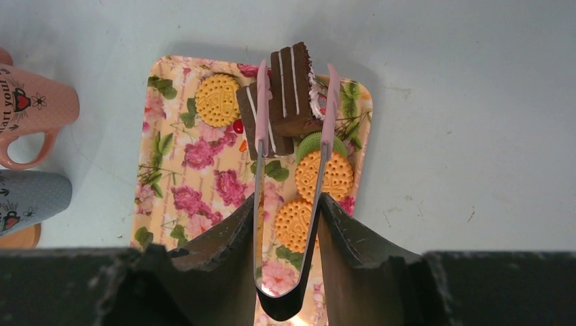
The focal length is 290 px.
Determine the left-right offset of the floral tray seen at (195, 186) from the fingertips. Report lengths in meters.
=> It comes to 0.094 m to the left.
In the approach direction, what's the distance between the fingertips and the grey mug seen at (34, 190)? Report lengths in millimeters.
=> Around 83 mm to go.
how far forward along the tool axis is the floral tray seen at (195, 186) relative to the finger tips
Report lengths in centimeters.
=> Estimated 8.7 cm.
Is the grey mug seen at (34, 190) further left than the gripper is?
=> Yes
